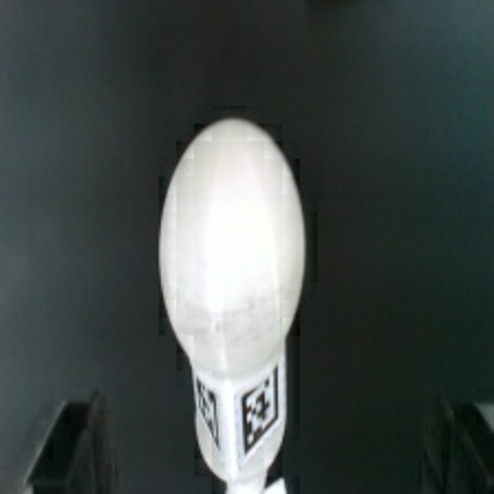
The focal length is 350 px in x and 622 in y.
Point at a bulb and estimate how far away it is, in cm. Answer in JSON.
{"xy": [232, 221], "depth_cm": 12.4}
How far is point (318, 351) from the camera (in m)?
0.21
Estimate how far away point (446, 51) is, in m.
0.19
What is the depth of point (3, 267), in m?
0.15
